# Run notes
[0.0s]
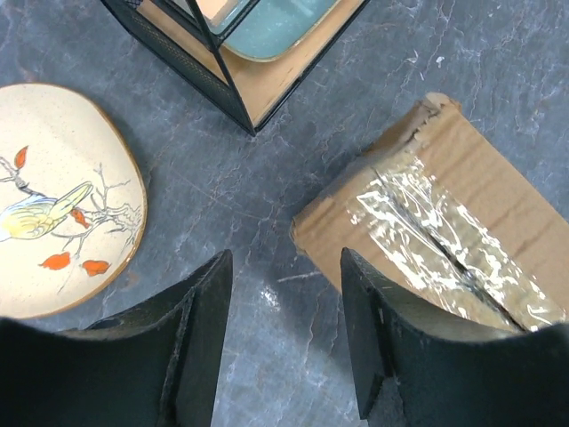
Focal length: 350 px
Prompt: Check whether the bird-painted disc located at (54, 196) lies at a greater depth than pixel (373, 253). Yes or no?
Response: yes

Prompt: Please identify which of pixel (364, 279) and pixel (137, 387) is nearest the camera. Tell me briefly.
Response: Pixel (137, 387) is nearer.

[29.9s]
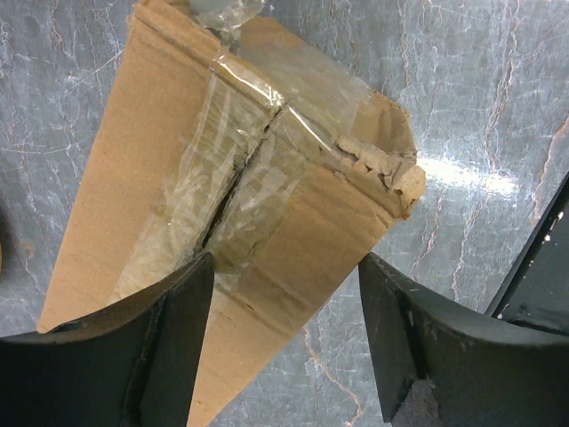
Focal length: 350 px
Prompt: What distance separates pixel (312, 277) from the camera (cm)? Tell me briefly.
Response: 14.1 centimetres, roughly.

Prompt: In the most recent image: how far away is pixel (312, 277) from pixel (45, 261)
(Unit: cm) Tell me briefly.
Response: Somewhere around 34.7 centimetres.

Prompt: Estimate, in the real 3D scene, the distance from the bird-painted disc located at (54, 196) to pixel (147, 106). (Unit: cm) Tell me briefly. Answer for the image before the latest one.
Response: That's roughly 11.7 centimetres.

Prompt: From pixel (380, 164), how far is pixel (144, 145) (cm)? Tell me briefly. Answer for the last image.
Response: The distance is about 9.1 centimetres.

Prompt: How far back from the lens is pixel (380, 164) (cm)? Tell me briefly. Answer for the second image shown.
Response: Close to 11.6 centimetres.

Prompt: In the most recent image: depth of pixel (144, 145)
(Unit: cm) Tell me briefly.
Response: About 13.7 centimetres from the camera.

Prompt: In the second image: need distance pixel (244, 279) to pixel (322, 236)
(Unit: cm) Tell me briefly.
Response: I get 3.9 centimetres.

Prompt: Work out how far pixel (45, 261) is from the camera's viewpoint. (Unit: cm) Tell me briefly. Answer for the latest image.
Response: I'd estimate 36.3 centimetres.

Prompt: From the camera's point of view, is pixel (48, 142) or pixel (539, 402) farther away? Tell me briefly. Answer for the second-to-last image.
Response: That would be pixel (48, 142).

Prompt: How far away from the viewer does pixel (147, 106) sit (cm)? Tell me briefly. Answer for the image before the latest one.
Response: Somewhere near 32.5 centimetres.

